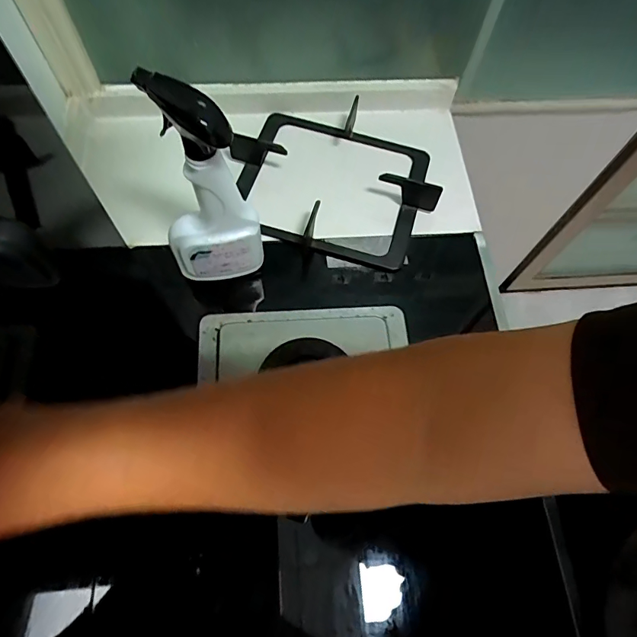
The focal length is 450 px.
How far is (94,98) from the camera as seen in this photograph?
67.8cm

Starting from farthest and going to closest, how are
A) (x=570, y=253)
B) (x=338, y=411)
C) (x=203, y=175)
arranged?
(x=570, y=253) > (x=203, y=175) > (x=338, y=411)

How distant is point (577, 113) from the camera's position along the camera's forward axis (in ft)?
2.75

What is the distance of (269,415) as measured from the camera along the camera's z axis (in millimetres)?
246

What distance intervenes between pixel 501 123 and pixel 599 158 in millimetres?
284

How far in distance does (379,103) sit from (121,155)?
1.429ft

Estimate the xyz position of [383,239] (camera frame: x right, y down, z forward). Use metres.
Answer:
(0.096, -0.116, 0.659)

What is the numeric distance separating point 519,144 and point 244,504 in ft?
3.32

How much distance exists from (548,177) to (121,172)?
0.98 meters

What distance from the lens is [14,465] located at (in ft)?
0.63

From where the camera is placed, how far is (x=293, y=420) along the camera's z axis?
0.808 feet

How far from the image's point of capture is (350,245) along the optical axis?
0.68 meters

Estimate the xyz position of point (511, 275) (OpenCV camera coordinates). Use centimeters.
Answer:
(65.4, -14.6, 151.2)

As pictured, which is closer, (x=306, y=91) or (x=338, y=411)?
(x=338, y=411)

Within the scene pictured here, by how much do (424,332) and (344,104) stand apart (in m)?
0.89

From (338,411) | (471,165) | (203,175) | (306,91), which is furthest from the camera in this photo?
(471,165)

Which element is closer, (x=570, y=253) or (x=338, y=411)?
(x=338, y=411)

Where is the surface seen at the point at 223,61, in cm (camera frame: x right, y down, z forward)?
(-20.9, -56.6, 98.3)

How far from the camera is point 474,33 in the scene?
0.56 metres

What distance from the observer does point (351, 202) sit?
27.72 inches

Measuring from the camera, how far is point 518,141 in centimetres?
96.2

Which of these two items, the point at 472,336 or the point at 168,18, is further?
the point at 168,18

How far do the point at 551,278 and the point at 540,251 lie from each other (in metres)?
0.25
